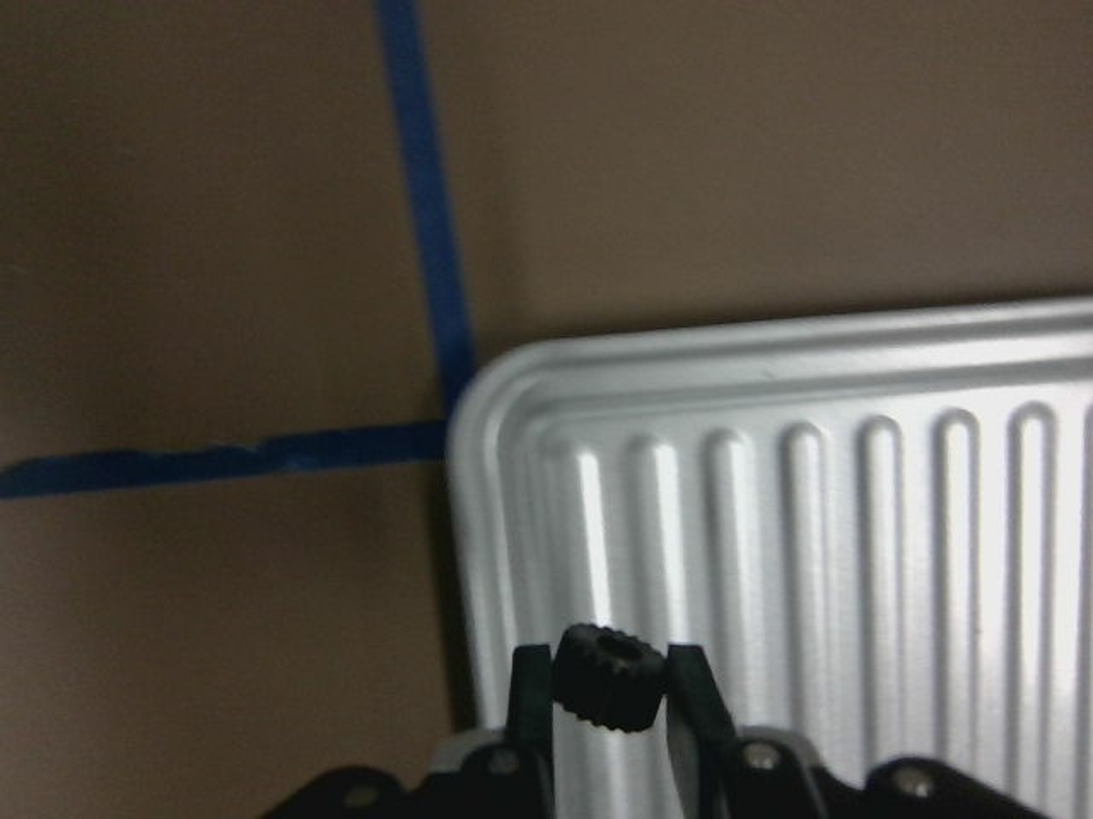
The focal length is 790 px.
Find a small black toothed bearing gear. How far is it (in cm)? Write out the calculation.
Position in the image: (608, 674)
Edge pixels: (553, 660), (662, 696)
Apparent span = √((662 − 553)² + (696 − 660)²) = 115 px
Physical span ≈ 2.1 cm
Depth = focal length × physical span / apparent span = 790 × 2.1 / 115 = 14.4 cm
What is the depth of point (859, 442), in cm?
20.9
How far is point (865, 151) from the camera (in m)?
0.197
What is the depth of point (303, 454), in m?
0.206
